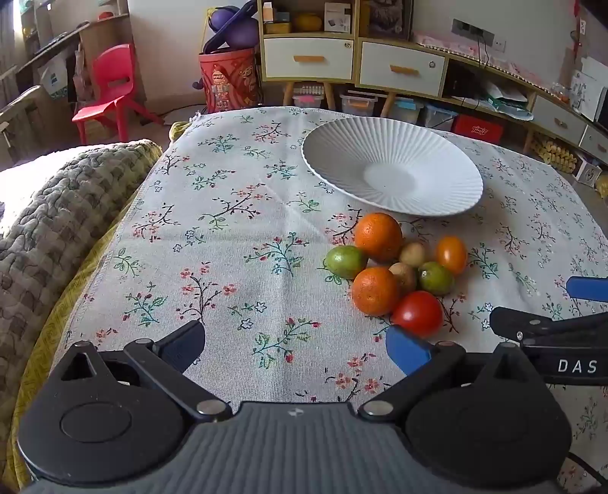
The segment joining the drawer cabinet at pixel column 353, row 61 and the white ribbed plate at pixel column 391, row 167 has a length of 911 millimeters.
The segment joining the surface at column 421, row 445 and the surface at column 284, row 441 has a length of 28 millimeters.
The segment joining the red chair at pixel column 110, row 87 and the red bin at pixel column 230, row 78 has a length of 642 millimeters.
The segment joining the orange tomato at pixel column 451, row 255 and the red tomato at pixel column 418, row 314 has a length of 76 millimeters.
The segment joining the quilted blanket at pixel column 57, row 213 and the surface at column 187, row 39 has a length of 1389 millimeters.
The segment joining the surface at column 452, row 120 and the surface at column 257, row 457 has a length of 1465 millimeters.
